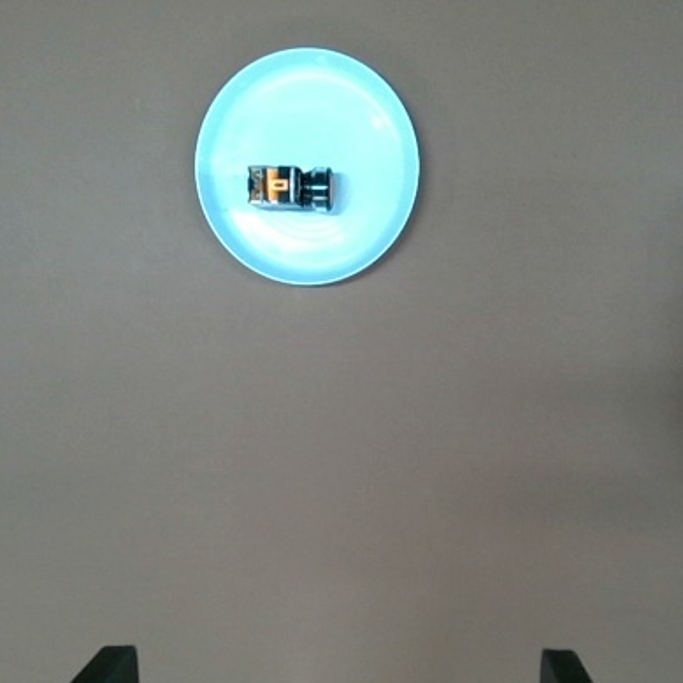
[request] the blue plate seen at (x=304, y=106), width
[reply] Measured across, the blue plate seen at (x=304, y=106) comes to 18.5 cm.
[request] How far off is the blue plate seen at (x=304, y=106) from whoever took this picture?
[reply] The camera depth at the blue plate seen at (x=304, y=106) is 55.7 cm.
